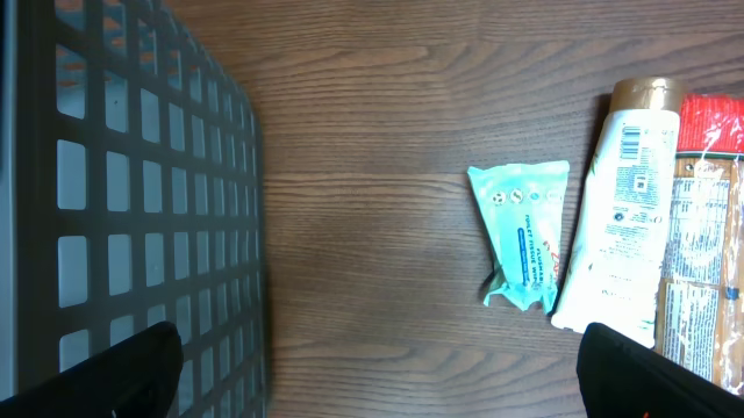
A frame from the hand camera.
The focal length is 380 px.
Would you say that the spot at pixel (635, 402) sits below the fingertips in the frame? Yes.
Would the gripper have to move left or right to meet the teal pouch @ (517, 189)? The teal pouch @ (517, 189)? right.
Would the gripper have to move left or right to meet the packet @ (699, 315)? The packet @ (699, 315)? right.
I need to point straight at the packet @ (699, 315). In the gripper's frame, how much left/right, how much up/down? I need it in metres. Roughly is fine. To line the gripper up with the packet @ (699, 315) in its own frame, it should move 0.25 metres to the right and 0.13 metres down.
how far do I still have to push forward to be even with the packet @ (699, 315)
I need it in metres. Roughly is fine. Approx. 0.15 metres.
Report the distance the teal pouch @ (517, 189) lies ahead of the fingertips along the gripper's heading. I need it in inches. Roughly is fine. That'd be 9 inches.
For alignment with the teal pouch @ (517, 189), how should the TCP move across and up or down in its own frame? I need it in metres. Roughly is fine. It's 0.12 metres to the right and 0.05 metres down in the gripper's frame.
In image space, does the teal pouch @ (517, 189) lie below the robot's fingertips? No.
